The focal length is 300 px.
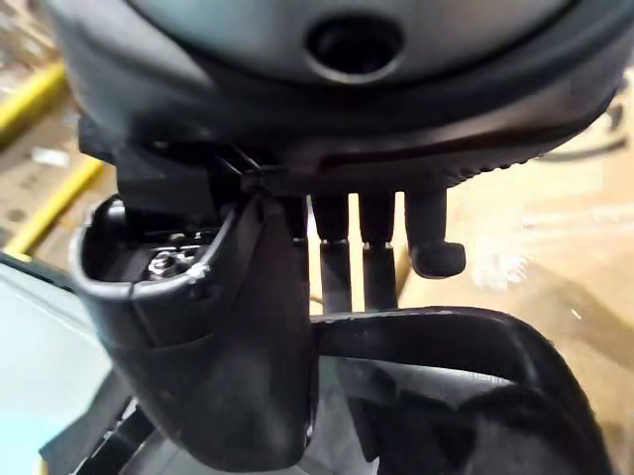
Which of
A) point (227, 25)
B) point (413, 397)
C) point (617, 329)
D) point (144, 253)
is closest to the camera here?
point (227, 25)

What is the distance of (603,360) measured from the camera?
0.421ft

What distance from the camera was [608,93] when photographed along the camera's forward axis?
0.055m

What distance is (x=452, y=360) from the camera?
0.081 meters

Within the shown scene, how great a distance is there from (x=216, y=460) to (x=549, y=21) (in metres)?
0.104

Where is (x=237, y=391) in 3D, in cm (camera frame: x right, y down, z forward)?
(-1.8, 3.2, 6.3)

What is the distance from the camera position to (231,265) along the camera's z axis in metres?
0.056

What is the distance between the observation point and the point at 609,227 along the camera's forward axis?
14.7cm

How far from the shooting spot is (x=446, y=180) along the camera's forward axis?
0.072 m

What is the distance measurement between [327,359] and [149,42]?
85 mm

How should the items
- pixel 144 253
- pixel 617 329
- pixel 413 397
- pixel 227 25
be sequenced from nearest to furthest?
1. pixel 227 25
2. pixel 144 253
3. pixel 413 397
4. pixel 617 329

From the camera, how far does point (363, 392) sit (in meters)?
0.087

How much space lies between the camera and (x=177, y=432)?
0.212 feet

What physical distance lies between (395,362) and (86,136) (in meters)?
0.096

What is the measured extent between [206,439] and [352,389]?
0.135 feet

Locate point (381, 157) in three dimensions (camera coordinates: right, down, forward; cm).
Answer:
(1.2, -1.7, 6.0)

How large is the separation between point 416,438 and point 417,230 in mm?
66

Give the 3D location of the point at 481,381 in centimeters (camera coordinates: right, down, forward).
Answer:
(4.2, 3.7, 7.9)

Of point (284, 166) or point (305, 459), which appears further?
point (305, 459)

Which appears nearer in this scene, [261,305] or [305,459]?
[261,305]

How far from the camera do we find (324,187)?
0.237 feet

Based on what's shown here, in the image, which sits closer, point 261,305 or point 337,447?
point 261,305

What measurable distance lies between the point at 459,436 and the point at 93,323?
0.287 feet
